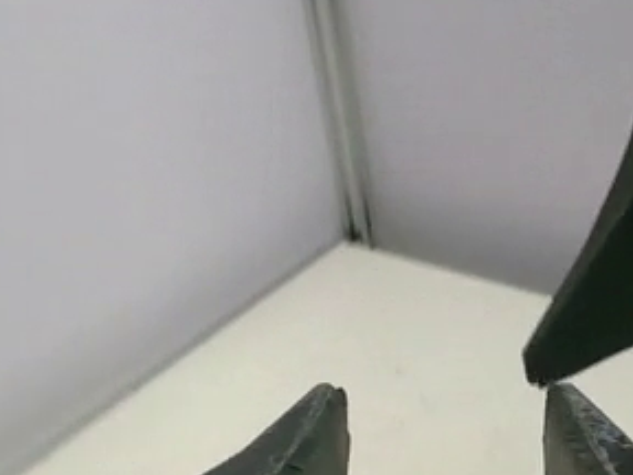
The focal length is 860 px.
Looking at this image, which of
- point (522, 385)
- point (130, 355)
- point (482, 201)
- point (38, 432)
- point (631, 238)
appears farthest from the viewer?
point (482, 201)

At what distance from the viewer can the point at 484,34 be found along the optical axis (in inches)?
32.21

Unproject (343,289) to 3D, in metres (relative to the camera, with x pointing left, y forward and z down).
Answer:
(-0.031, 0.917, 0.055)

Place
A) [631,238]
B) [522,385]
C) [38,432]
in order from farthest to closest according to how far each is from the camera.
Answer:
1. [38,432]
2. [522,385]
3. [631,238]

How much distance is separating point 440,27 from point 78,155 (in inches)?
14.08

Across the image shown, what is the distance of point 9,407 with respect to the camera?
0.76 metres

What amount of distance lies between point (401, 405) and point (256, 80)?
0.37 metres

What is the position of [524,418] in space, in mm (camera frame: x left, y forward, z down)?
(-171, 687, 149)

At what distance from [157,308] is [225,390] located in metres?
0.12

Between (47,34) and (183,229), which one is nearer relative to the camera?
(47,34)

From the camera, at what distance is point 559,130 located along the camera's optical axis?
31.72 inches

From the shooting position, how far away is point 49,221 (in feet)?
2.50

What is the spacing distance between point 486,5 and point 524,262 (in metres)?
0.27

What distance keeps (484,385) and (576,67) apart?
29.8cm

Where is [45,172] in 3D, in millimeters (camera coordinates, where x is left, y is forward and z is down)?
(219, 752, -52)

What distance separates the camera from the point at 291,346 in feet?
2.76

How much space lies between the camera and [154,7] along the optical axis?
80.1 centimetres

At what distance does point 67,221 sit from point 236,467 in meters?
0.70

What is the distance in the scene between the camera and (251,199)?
36.65 inches

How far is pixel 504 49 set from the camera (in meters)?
0.81

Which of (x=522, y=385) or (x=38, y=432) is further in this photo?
(x=38, y=432)

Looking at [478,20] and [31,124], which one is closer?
[31,124]

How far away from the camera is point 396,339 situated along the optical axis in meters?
0.82
